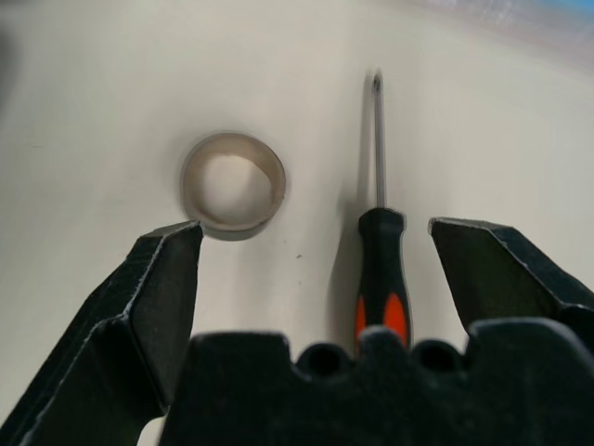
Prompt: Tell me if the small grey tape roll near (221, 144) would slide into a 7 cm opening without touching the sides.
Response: Yep

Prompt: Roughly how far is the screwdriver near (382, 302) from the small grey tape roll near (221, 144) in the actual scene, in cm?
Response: About 10.5 cm

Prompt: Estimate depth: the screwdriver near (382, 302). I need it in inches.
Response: About 6.6 in

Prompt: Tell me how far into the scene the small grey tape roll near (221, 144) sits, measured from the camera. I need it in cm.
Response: About 17.1 cm

